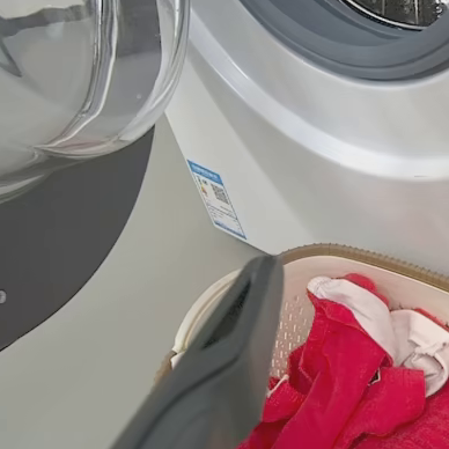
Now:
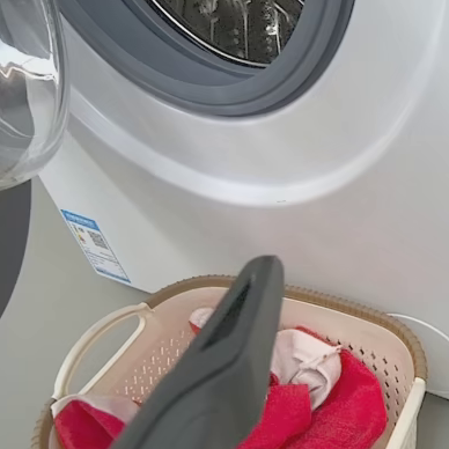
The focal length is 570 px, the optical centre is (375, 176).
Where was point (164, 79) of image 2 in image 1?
[306, 34]
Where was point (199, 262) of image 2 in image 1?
[317, 230]
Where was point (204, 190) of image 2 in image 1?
[334, 154]
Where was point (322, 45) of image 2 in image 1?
out of view
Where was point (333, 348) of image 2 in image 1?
out of view
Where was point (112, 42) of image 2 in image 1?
out of view
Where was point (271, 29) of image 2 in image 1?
out of view
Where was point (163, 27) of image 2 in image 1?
out of view
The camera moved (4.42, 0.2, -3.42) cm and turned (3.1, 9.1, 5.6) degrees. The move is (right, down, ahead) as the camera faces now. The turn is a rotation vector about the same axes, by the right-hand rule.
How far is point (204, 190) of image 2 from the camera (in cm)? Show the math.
Same point in image 1: (334, 154)
Lens distortion: small
With the camera's turn undone = (334, 154) rotated by (-3.1, -9.1, -5.6) degrees = (241, 193)
Disparity in x = 241 - 204 = 37 px
Pixels from centre = 241 - 375 = -134 px
Depth = (focal length · move right - pixels from centre · move ahead) / disparity = (570 · 4.42 - (-134) · (-3.42)) / 37 = (2519.4 - 458.28) / 37 = 2061.12 / 37 = 55.7 cm
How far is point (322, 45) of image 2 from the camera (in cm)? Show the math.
Same point in image 1: out of view, so can't triangulate
Estimated depth ≈ 40.0 cm
